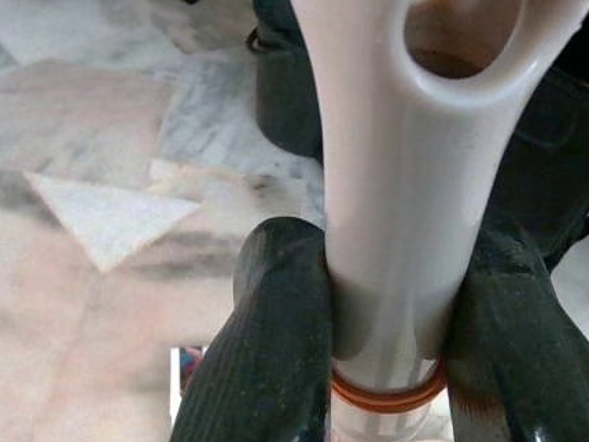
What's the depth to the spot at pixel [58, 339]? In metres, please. It's about 0.872 m away.
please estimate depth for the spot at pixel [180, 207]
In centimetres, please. Close to 104.1 cm.
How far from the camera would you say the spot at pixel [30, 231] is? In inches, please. The spot at pixel [30, 231] sits about 38.1 in away.
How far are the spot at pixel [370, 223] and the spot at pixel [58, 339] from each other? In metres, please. I'd say 0.898 m.
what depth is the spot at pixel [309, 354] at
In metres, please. Maybe 0.066 m.
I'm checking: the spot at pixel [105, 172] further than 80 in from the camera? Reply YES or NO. NO
